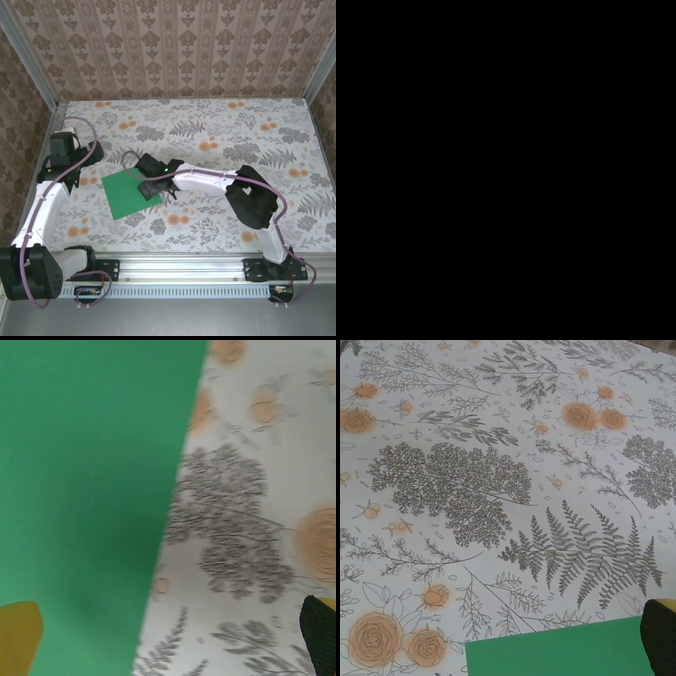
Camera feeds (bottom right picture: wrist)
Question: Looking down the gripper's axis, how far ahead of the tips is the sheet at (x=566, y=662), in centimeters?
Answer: 10.6 centimeters.

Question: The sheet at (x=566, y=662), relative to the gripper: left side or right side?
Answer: Right.

